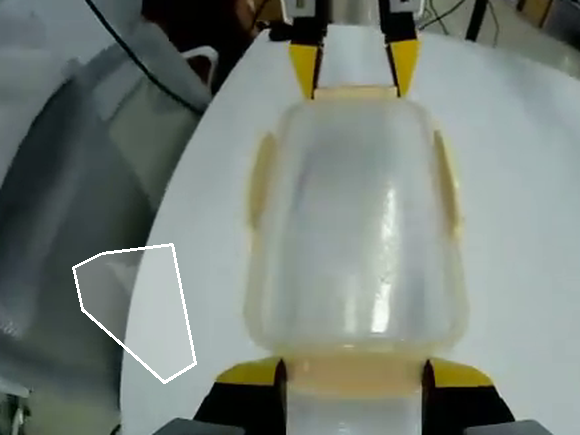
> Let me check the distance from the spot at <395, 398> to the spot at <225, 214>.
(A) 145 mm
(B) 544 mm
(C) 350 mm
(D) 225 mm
D
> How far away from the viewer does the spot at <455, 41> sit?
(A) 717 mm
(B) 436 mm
B
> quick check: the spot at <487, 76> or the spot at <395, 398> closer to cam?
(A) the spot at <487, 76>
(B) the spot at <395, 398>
B
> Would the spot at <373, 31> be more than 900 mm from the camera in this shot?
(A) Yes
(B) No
B
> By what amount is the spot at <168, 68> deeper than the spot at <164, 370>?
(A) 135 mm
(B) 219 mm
A
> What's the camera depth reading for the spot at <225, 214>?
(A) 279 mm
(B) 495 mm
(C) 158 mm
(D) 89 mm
A
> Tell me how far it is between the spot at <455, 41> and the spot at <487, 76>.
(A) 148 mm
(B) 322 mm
A
